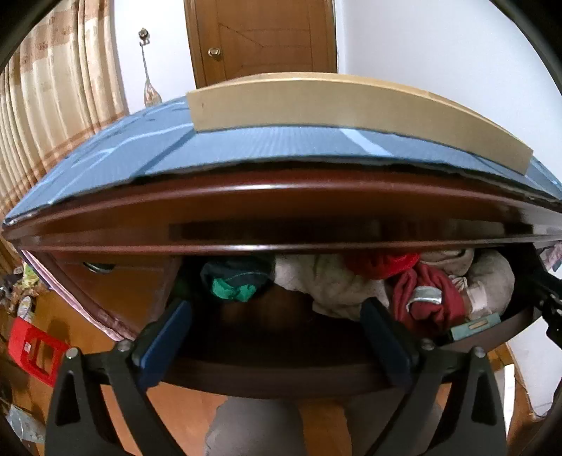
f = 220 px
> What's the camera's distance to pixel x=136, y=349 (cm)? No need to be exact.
6 cm.
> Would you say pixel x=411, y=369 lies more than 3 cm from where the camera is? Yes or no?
Yes.
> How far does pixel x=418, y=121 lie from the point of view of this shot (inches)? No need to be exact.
4 in.
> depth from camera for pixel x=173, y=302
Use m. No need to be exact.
0.10 m.
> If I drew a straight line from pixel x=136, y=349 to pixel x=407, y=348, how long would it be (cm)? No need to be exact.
11 cm.
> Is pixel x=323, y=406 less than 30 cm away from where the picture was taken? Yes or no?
No.
